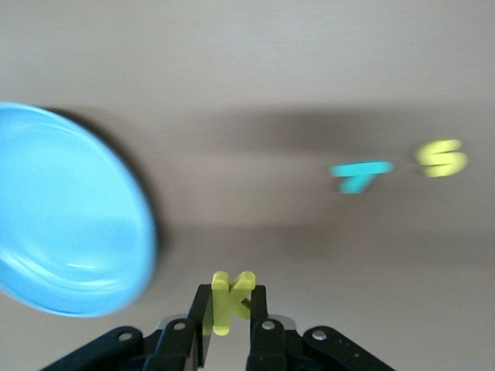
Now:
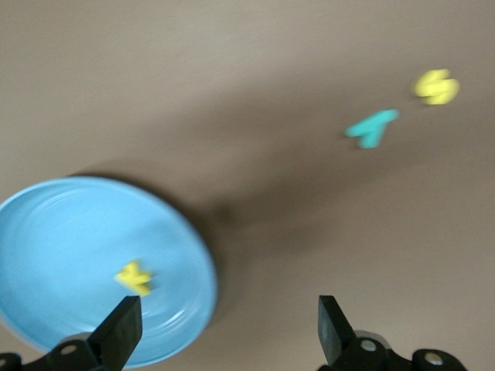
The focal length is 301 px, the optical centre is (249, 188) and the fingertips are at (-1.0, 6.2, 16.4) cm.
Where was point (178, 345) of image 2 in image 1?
[92, 309]
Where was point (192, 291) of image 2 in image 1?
[128, 266]
